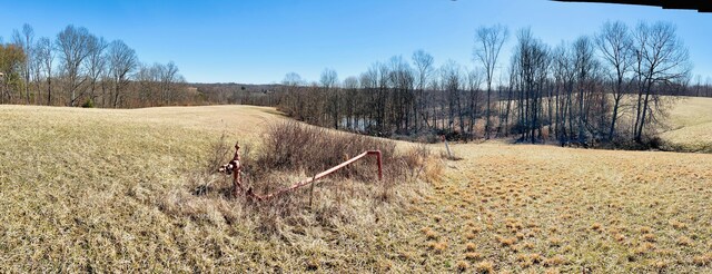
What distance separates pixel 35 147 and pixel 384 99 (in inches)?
1854

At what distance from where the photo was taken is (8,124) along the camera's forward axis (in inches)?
329

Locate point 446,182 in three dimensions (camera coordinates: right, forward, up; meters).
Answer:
(2.43, 9.03, -1.21)

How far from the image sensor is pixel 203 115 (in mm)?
24047

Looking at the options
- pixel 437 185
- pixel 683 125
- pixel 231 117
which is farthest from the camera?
pixel 683 125

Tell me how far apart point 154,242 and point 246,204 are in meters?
1.45

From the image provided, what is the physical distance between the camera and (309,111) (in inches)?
1726

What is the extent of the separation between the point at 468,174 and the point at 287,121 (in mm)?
5748

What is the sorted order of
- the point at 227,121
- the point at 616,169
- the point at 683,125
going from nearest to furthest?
the point at 616,169, the point at 227,121, the point at 683,125

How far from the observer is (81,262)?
146 inches

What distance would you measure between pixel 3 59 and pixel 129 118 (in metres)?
37.9

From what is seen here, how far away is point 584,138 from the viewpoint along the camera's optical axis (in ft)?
109

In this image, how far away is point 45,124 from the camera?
29.5ft

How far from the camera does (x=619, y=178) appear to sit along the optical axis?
944 cm

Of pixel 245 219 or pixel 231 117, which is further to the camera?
pixel 231 117

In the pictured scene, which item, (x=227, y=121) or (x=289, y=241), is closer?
(x=289, y=241)

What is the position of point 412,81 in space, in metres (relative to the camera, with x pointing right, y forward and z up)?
(8.44, 50.66, 8.27)

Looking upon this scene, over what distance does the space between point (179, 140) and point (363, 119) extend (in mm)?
45706

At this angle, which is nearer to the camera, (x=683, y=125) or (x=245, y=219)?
(x=245, y=219)

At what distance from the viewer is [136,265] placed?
3.85 metres

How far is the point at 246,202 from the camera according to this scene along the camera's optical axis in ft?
18.1

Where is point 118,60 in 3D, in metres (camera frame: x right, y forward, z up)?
(-33.84, 48.03, 10.86)

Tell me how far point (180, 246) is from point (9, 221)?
2.06 meters
